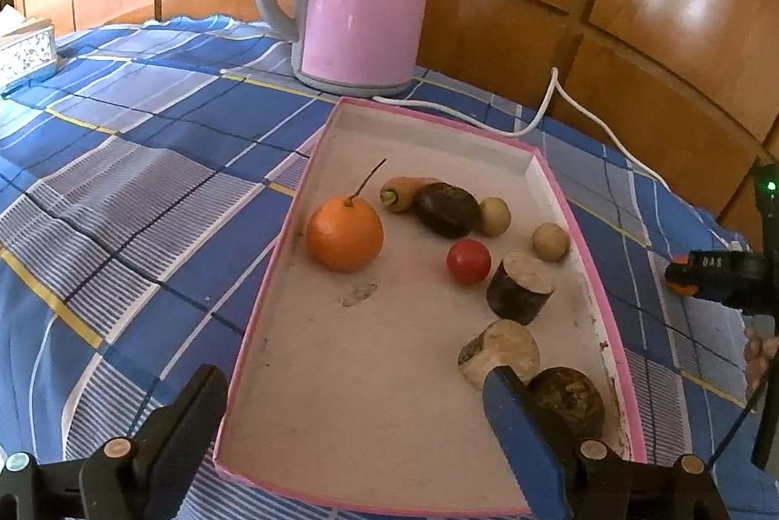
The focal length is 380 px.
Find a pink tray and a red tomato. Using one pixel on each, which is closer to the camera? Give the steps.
Pink tray: at (355, 410), depth ≈ 15.4 cm
Red tomato: at (469, 260), depth ≈ 20.0 cm
Comparison: 15.4 < 20.0
Answer: pink tray
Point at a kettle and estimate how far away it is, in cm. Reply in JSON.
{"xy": [355, 29], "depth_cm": 32.6}
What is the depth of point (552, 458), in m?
0.066
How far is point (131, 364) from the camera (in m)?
0.149
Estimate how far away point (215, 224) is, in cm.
21.9
